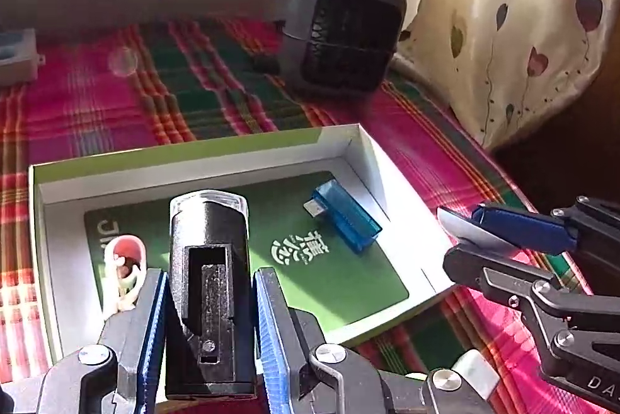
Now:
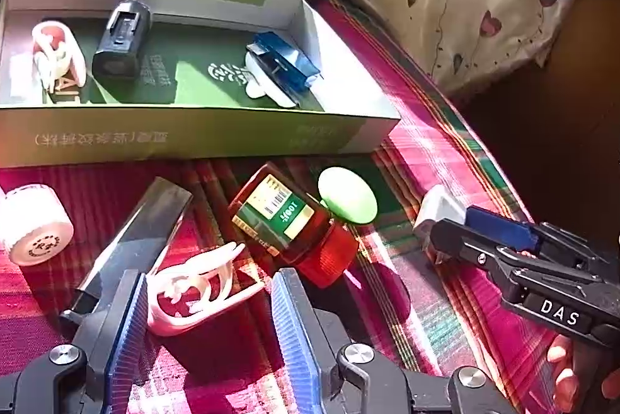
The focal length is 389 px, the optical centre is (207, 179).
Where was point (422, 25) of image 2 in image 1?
[470, 77]
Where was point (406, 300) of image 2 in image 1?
out of view
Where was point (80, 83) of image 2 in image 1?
hidden
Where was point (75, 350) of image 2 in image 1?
on the gripper
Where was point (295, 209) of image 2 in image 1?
out of view
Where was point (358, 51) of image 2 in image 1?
[417, 151]
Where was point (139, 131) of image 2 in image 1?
hidden
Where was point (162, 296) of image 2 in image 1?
out of view
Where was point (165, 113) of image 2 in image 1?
hidden
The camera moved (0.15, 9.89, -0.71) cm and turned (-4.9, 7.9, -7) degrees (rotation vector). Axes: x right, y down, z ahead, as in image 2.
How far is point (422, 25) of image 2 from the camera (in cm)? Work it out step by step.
Same point in image 1: (470, 77)
Lens distortion: too large to triangulate
Estimated depth ≈ 52.0 cm
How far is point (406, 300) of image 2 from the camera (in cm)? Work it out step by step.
Same point in image 1: out of view, so can't triangulate
Estimated depth ≈ 18.4 cm
